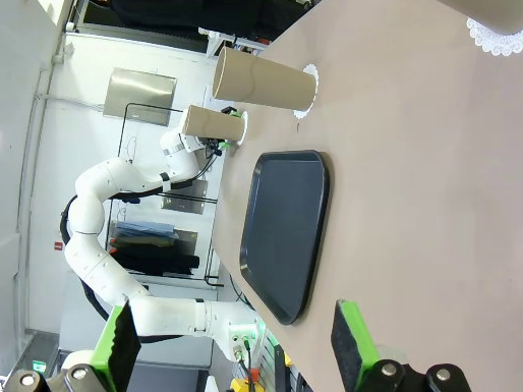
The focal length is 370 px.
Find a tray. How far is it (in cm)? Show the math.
Position in the image: (286, 228)
Edges: (270, 311), (297, 150)
Span in pixels = sqrt((297 - 270)**2 + (311 - 150)**2) = 163 px
Physical span ~ 26.4 cm
Distance from the camera = focal length * physical span / span in pixels = 370 * 26.4 / 163 = 59.9 cm
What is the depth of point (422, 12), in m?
0.312
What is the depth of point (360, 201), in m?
0.410
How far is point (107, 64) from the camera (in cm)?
412.6
